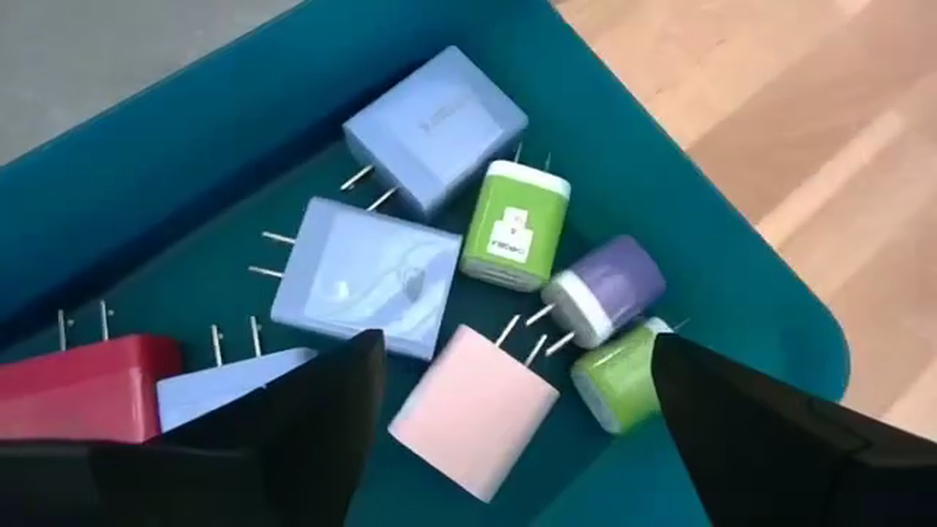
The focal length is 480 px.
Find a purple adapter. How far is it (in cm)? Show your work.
Pixel: (608, 286)
Edge pixels: (558, 323), (652, 260)
Span in the image = √((652 - 558)² + (323 - 260)²) = 113 px
Actual span ≈ 4.2 cm
Depth = focal length × actual span / span in the image = 480 × 4.2 / 113 = 17.8 cm
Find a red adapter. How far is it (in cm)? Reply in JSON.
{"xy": [88, 387], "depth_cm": 14.6}
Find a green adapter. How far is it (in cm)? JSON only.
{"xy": [514, 229], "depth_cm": 16.9}
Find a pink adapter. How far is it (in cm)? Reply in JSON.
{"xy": [476, 417], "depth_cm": 15.6}
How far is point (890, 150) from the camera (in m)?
0.236
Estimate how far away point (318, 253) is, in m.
0.166
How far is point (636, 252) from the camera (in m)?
0.175
